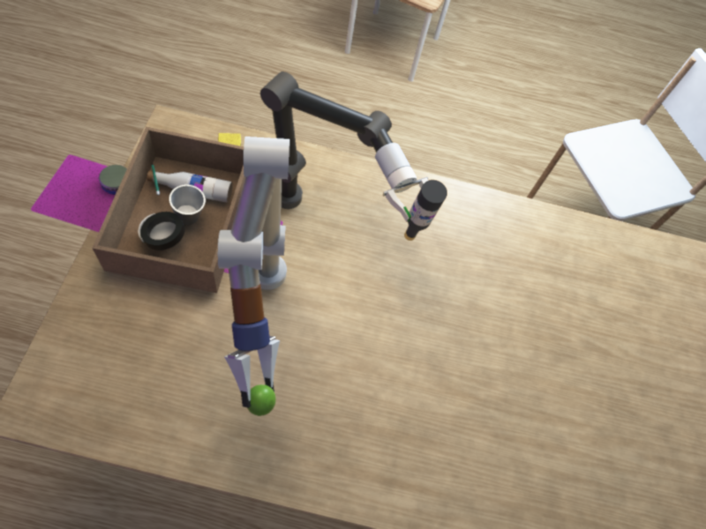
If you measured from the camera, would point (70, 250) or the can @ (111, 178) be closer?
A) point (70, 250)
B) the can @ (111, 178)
B
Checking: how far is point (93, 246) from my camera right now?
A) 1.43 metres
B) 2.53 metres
A
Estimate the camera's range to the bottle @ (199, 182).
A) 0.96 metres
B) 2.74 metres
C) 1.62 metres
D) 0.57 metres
C
